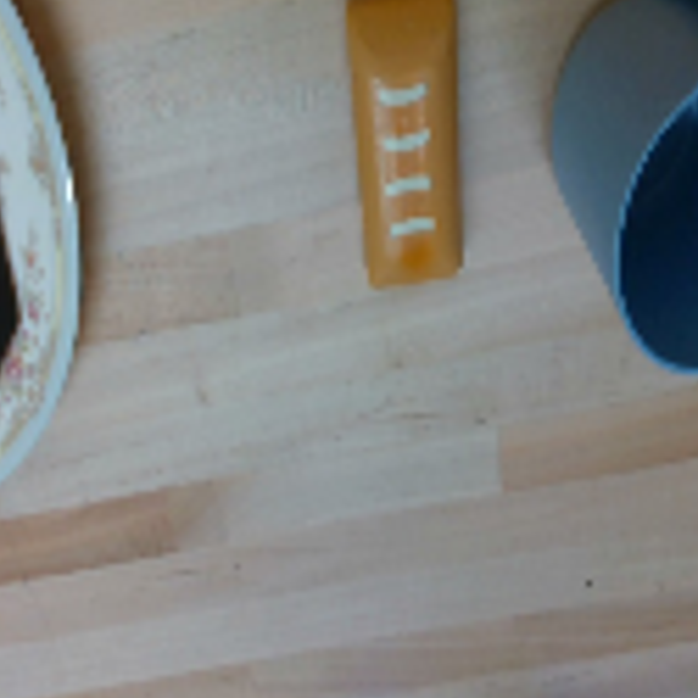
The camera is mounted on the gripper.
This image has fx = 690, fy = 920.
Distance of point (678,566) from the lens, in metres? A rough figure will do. 0.41 m
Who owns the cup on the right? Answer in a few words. I can't tell from the photo.
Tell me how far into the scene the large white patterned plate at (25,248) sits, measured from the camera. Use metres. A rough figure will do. 0.33 m
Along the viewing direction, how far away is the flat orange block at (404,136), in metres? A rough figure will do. 0.30 m
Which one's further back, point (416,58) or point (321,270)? point (321,270)
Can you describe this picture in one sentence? A light wooden surface seen from above holds a flat orange object with four pale stripes, with part of a decorated white dish on the left and a grey-blue cup with a dark blue inside on the right.
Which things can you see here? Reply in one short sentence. I can see a flat orange object with pale marks, part of a patterned white dish, and a grey-blue cup on a wooden surface.
